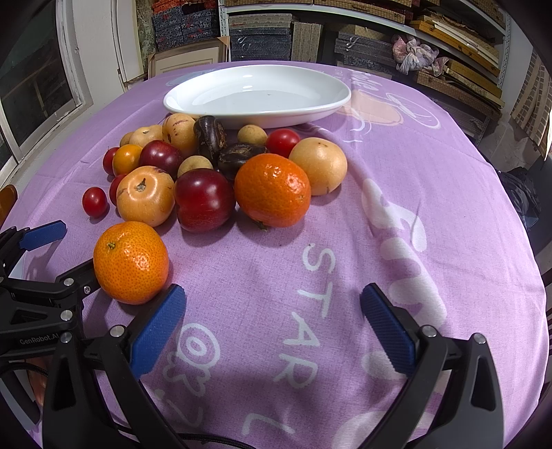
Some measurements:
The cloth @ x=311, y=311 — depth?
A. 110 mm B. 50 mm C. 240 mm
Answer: A
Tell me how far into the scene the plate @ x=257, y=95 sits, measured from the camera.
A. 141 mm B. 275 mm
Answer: B
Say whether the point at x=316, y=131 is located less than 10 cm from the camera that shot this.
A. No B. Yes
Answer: A
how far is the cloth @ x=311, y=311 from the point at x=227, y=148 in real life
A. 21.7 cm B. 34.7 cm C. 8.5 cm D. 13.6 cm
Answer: D
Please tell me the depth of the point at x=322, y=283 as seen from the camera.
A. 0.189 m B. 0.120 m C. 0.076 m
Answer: B
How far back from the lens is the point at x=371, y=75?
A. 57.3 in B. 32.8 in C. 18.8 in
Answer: C
